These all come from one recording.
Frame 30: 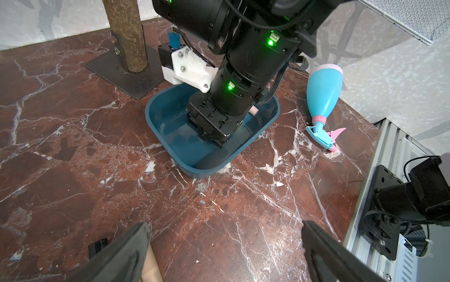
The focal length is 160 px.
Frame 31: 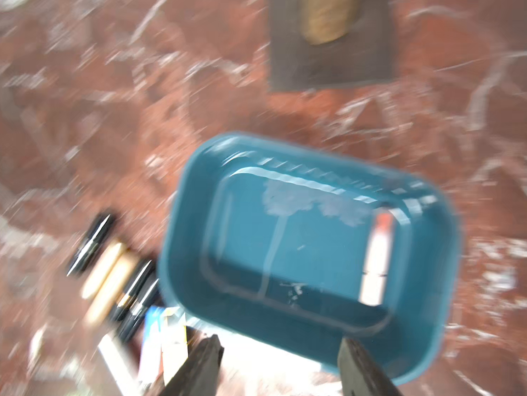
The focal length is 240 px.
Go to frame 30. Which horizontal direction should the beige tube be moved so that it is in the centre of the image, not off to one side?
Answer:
Right
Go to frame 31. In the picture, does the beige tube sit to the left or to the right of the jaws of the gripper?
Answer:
Left
